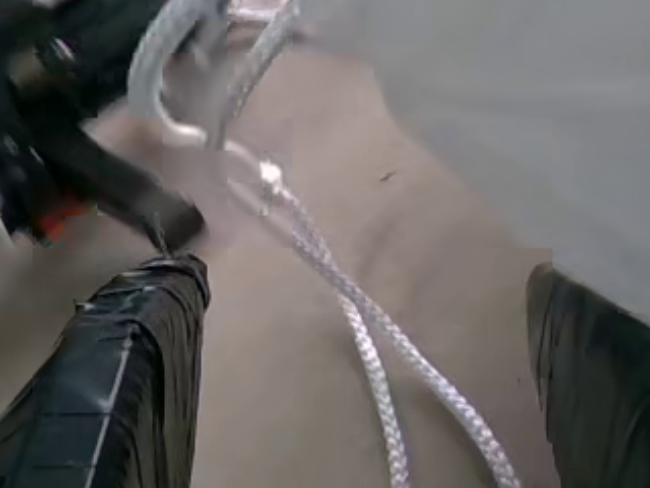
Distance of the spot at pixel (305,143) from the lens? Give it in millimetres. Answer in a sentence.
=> Relative to the camera, the spot at pixel (305,143) sits at a depth of 176 mm.
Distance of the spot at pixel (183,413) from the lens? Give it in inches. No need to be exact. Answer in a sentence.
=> The spot at pixel (183,413) lies at roughly 4 in from the camera.
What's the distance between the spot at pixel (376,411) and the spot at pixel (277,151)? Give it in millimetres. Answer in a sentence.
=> Going straight from the spot at pixel (376,411) to the spot at pixel (277,151) covers 76 mm.
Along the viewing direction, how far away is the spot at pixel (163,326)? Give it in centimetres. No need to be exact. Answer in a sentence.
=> The spot at pixel (163,326) sits 8 cm from the camera.
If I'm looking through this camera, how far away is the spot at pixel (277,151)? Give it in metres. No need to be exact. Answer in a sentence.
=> The z-distance from the camera to the spot at pixel (277,151) is 0.18 m.
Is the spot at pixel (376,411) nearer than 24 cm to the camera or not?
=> Yes
